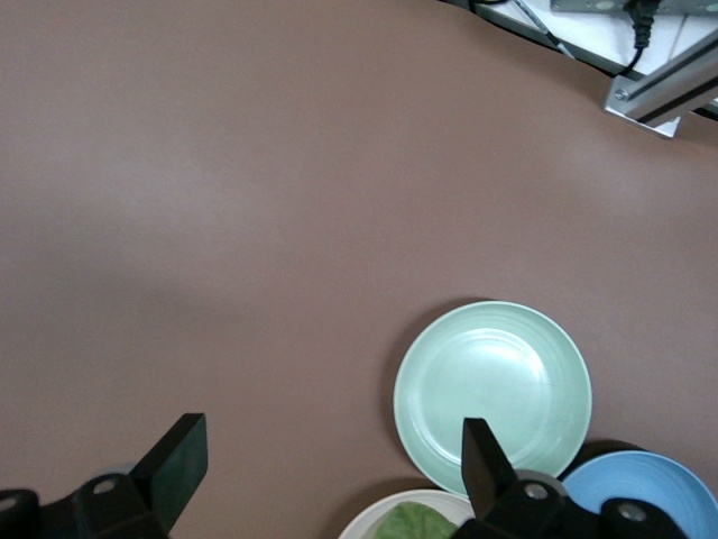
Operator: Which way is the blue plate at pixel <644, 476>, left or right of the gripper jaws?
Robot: For the blue plate at pixel <644, 476>, it's right.
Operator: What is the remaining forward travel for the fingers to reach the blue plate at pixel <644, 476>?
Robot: 26.1 cm more.
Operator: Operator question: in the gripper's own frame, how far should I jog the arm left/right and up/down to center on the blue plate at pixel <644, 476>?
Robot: The gripper should go 29.6 cm right and 16.7 cm down.
